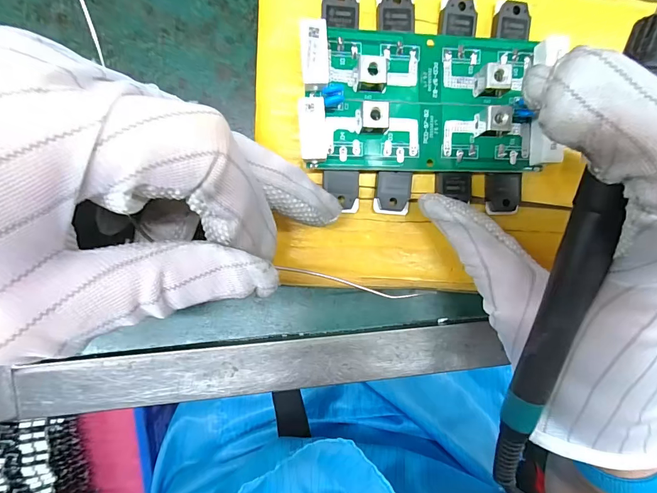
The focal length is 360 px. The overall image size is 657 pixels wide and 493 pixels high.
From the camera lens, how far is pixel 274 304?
17.6cm

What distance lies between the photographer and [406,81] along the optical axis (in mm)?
151

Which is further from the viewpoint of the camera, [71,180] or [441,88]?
[441,88]

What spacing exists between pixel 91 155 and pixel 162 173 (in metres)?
0.01

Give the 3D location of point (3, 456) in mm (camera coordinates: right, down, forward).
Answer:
(-690, 450, 797)

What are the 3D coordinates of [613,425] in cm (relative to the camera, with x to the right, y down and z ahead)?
(11.5, 7.2, 13.3)

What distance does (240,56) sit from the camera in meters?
0.17

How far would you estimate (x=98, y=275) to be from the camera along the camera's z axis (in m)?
0.10

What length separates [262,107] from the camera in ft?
0.54

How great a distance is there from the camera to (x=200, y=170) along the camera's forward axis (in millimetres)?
93

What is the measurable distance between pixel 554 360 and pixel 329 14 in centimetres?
15.7

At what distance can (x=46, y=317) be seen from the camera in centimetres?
8.8

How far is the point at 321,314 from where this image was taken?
17.9cm

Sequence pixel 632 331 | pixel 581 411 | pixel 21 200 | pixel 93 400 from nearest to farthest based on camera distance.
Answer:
1. pixel 21 200
2. pixel 632 331
3. pixel 581 411
4. pixel 93 400

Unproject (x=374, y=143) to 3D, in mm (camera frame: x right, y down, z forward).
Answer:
(20, -42, 151)

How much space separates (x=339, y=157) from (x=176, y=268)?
7.9 cm

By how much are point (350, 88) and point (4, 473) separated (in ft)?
3.59

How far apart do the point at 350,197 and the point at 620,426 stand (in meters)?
0.14

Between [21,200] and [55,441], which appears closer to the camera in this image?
[21,200]

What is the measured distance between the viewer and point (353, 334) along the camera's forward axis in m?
0.18

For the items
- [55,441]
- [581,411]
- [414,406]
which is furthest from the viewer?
[55,441]

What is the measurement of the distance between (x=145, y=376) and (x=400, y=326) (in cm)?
12.2
